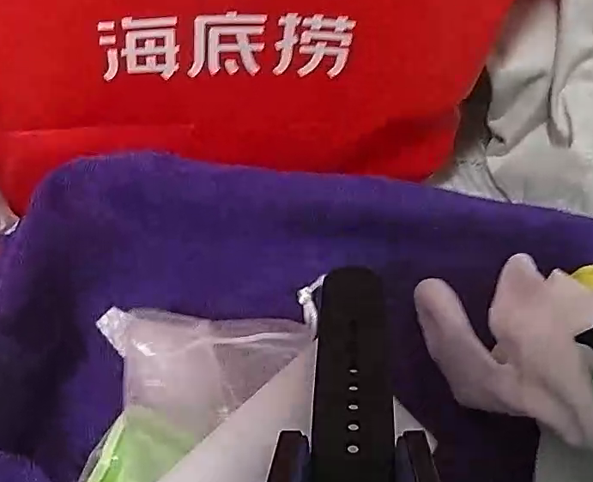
farther one between the black watch strap located at (349, 352) and point (329, 80) - point (329, 80)
the purple towel located at (231, 231) observed depth - 22.7 cm
the white drawstring pouch located at (205, 352) camera range - 16.5 cm
depth to point (91, 80) - 19.4 cm
3D distance between the black watch strap located at (349, 352) and the white drawstring pouch located at (205, 352) - 5.1 cm
point (184, 24) distance from lens - 18.1 cm
farther-by point (293, 116) vs point (443, 430) - 3.1 cm
